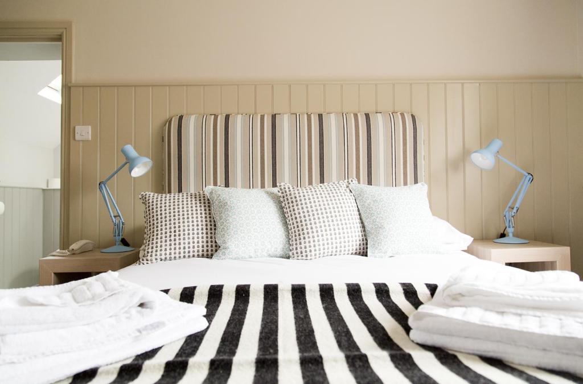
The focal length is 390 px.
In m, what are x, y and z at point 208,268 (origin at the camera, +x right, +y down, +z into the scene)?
(-0.34, 0.31, 1.58)

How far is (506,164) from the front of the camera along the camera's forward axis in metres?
2.52

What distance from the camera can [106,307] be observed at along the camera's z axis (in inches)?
30.6

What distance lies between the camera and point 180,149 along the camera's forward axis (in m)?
2.39

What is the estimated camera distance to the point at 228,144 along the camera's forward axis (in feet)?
7.85

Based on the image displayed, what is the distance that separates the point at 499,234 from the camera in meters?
2.51

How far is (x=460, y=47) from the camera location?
2.55 meters

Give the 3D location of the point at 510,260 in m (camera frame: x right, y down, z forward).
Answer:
(1.16, 0.36, 2.08)

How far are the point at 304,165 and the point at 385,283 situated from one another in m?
1.30

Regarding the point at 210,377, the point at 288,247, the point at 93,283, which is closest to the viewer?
the point at 210,377

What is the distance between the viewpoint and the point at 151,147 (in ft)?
8.20

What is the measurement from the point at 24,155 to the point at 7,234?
194 cm

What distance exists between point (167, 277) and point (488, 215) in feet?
6.65

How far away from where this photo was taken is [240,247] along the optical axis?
180 centimetres

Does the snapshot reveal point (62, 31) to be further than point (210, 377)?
Yes

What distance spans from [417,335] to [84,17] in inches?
108

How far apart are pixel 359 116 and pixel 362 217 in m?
0.80

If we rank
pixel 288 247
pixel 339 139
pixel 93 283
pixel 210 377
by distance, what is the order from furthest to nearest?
1. pixel 339 139
2. pixel 288 247
3. pixel 93 283
4. pixel 210 377

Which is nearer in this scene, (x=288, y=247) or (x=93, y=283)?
(x=93, y=283)

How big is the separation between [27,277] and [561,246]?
15.1 ft

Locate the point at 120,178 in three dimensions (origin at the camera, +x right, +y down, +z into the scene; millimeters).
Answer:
(-1079, -83, 2475)

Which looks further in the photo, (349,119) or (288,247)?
(349,119)

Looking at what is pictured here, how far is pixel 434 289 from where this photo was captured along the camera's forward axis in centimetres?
110
